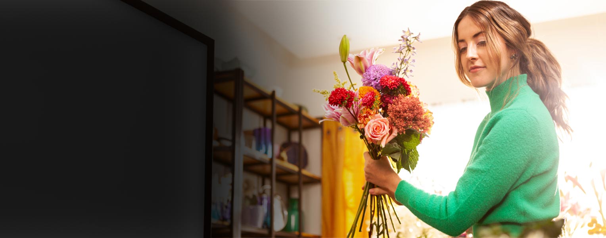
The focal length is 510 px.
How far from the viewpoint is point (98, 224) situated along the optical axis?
1.07m

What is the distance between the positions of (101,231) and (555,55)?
8.65 feet

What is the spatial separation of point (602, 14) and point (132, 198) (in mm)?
2698

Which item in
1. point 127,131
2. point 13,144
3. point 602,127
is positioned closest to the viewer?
point 13,144

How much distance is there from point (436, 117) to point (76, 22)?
2567mm

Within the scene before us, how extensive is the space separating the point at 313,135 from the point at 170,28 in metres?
2.51

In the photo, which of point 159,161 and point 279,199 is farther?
point 279,199

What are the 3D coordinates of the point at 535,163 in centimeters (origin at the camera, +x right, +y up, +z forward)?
(46, -9, 100)

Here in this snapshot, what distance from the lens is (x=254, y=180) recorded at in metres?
3.02

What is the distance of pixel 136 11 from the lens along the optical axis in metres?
1.20

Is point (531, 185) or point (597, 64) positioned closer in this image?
point (531, 185)

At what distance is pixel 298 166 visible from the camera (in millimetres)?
3379

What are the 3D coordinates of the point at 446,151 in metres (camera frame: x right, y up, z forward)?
(0.89, -0.20, 3.14)

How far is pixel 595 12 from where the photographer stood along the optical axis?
2781 millimetres

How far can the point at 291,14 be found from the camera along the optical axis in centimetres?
280

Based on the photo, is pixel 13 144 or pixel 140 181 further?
pixel 140 181

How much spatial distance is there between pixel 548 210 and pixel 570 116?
2083 millimetres

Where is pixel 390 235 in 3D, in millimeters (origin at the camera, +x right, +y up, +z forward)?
(373, -495, 2170)

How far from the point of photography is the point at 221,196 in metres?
2.41

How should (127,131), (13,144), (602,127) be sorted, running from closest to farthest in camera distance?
(13,144) → (127,131) → (602,127)

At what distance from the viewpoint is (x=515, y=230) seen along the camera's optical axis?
1.01m

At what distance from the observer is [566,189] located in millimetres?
2719

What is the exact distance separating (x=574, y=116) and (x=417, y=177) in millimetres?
932
